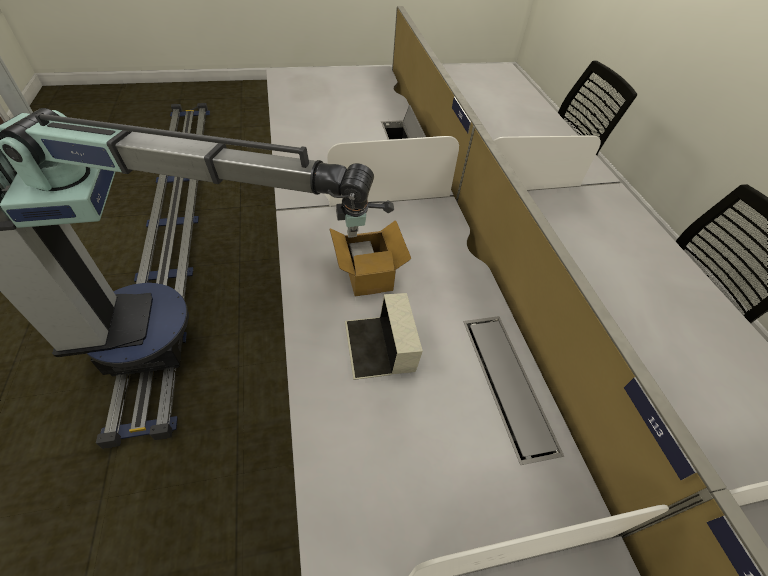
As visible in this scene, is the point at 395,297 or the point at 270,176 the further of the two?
the point at 395,297

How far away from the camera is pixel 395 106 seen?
7.408ft

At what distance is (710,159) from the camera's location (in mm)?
2467

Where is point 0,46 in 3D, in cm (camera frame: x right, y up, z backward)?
(-284.0, 178.8, -319.7)

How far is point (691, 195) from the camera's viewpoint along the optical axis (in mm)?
2612

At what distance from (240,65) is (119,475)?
3.503 m

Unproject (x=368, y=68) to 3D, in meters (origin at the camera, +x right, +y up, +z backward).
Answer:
(-0.091, 1.291, -2.539)

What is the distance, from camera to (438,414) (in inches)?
45.60

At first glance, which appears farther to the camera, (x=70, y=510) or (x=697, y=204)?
(x=697, y=204)

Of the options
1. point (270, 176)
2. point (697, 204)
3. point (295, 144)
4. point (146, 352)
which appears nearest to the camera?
point (270, 176)

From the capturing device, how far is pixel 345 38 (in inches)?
152.95

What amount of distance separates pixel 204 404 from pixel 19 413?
762 mm

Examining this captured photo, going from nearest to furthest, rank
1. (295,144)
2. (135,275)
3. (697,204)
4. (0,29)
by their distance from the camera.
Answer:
1. (295,144)
2. (135,275)
3. (697,204)
4. (0,29)

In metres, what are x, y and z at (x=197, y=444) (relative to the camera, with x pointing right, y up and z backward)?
(-0.779, -0.654, -1.804)

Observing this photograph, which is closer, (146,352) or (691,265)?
(691,265)

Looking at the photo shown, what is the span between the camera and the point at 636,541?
97.1 centimetres

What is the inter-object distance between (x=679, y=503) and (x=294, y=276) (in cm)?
115.9

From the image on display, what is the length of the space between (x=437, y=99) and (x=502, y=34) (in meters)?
2.893

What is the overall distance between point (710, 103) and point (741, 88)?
0.176 meters

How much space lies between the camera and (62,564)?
4.949 ft

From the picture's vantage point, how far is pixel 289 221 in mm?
1624

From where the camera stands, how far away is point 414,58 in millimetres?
2159

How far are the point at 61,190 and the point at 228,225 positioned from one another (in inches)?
54.61
